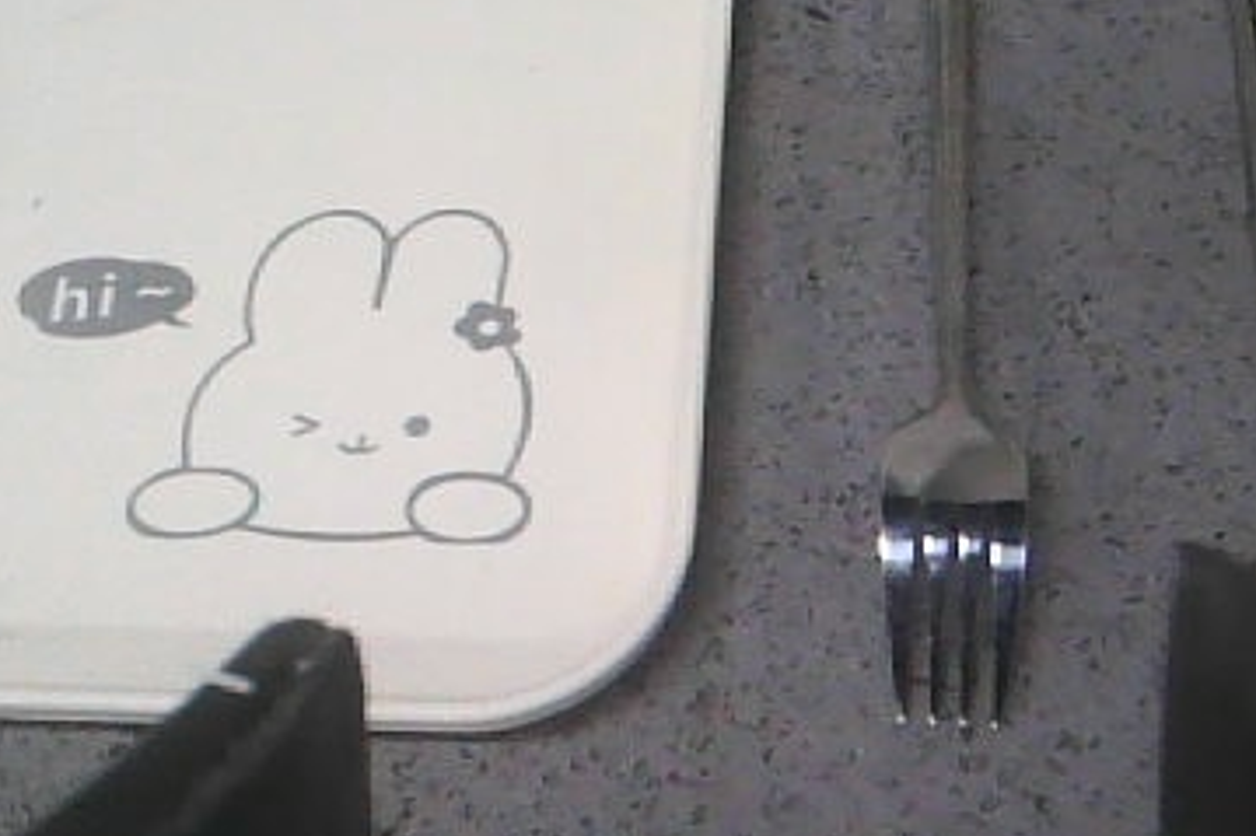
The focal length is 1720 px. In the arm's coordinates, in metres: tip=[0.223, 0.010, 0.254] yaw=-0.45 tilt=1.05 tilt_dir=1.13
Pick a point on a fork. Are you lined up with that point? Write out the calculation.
Fork: pixel (949, 411)
Where the gripper would land if lowered straight down: below the picture
Gap right in the picture ~ 0.028 m
Gap up in the picture ~ 0.120 m
Picture right, in the arm's axes = (cos(yaw), sin(yaw)) = (cos(-0.45), sin(-0.45)) = (0.900, -0.435)
Picture up, in the arm's axes = (-sin(yaw), cos(yaw)) = (0.435, 0.900)
Move = gap right * picture right + gap up * picture up = 0.028 * (0.900, -0.435) + 0.120 * (0.435, 0.900) = (0.077, 0.096) m
New position = tip + move = (0.223, 0.010) + (0.077, 0.096) = (0.300, 0.106) m
Distance to move = sqrt(0.077**2 + 0.096**2) = 0.123 m
Lined up (within 0.02 m)? 0.123 >= 0.02, so no
